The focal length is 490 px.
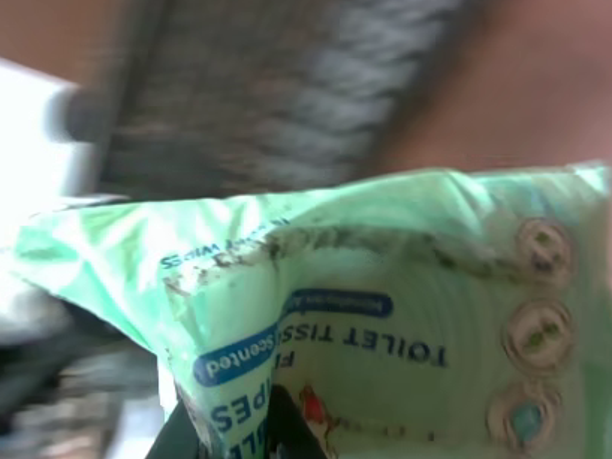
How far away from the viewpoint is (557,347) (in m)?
0.12

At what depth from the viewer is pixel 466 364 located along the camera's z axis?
0.363 feet

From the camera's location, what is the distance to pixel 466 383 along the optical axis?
0.362ft

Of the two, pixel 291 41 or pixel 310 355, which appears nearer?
pixel 310 355

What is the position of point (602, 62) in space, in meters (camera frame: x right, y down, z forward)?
(0.180, -0.103, 0.325)

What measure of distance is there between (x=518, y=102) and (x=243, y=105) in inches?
8.17

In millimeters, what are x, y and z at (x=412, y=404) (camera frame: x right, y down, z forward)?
(22, 38, 108)

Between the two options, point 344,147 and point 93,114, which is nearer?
point 93,114

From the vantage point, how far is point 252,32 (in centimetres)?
37.0

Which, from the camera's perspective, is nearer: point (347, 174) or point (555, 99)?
point (555, 99)

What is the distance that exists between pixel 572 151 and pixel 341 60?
190 mm

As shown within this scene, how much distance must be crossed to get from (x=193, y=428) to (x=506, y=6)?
0.42m

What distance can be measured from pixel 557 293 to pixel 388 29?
35.3 cm

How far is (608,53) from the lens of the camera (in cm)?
32.4

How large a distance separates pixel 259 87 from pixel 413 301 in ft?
1.08

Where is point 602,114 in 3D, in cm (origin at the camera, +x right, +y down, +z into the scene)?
(17.6, -6.9, 31.6)

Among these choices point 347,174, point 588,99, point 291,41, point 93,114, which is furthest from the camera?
point 347,174

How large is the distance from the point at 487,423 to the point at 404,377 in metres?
0.02

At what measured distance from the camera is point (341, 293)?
10.6cm

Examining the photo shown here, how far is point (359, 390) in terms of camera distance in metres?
0.11

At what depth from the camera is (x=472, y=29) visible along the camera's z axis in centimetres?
42.6

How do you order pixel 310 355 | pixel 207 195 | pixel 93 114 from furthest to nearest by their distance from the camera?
pixel 207 195, pixel 93 114, pixel 310 355

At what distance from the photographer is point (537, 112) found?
353 millimetres
